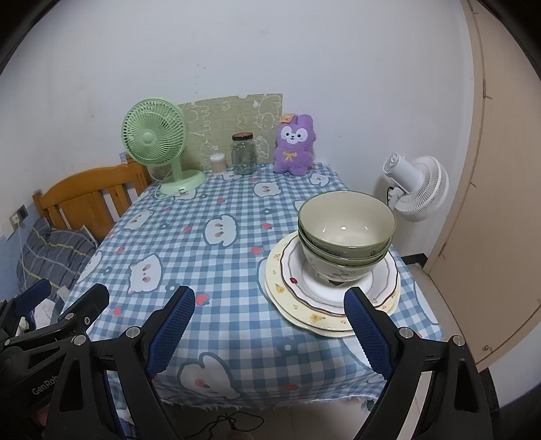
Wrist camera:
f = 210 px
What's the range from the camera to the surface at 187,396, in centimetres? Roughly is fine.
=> about 22 cm
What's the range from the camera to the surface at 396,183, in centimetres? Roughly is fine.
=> about 67 cm
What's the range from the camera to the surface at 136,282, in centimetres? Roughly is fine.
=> about 33 cm
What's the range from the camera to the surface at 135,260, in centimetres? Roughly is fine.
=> about 38 cm
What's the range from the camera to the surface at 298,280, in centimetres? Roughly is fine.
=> about 28 cm
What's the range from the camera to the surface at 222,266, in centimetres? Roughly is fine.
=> about 36 cm
